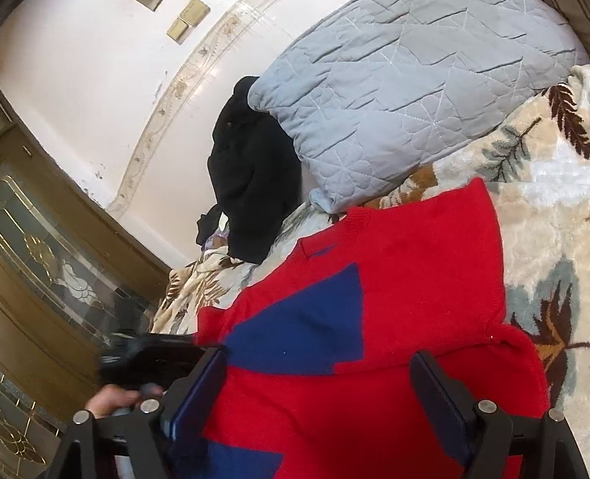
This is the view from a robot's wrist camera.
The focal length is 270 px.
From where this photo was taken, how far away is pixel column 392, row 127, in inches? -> 12.5
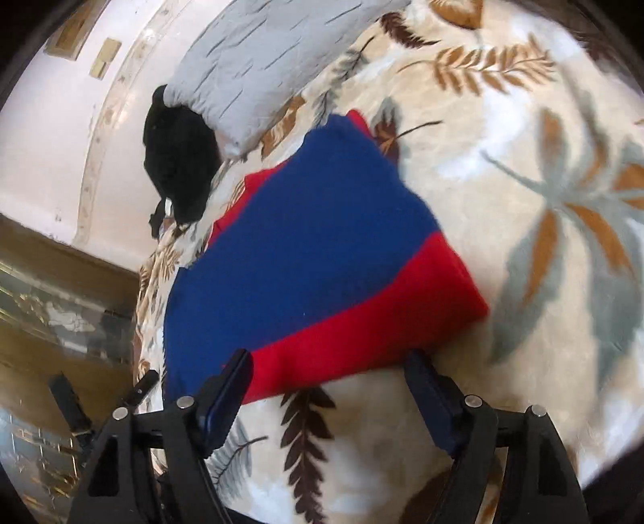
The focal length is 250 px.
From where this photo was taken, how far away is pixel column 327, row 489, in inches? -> 4.6
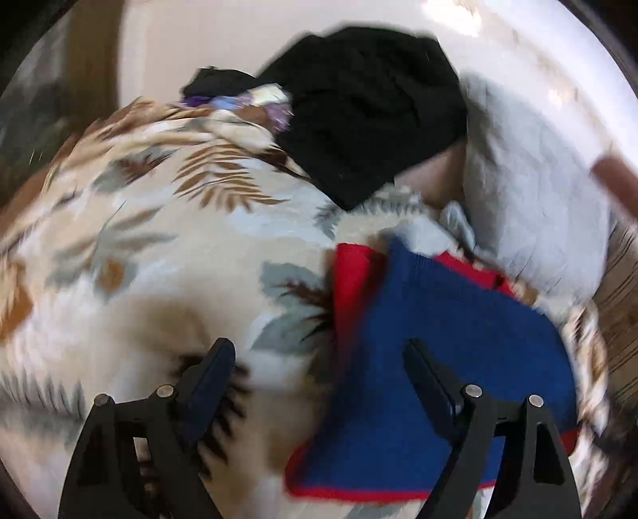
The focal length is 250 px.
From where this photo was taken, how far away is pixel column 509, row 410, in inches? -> 2.2
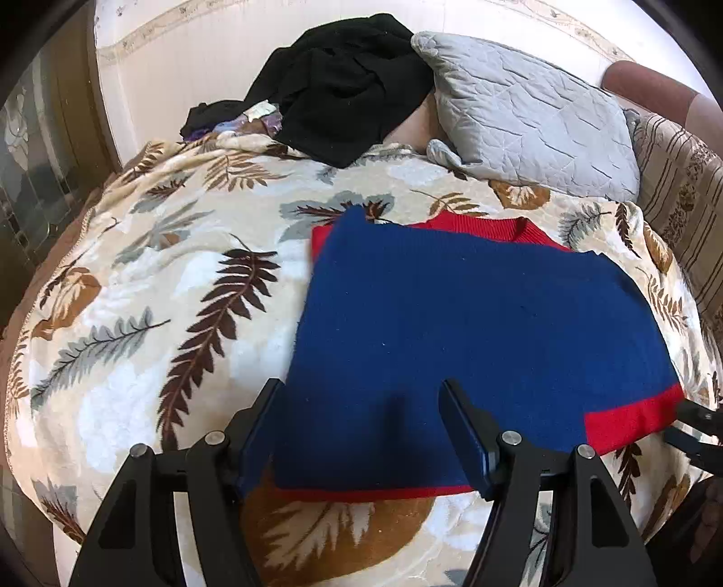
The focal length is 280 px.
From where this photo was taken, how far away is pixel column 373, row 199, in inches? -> 14.0
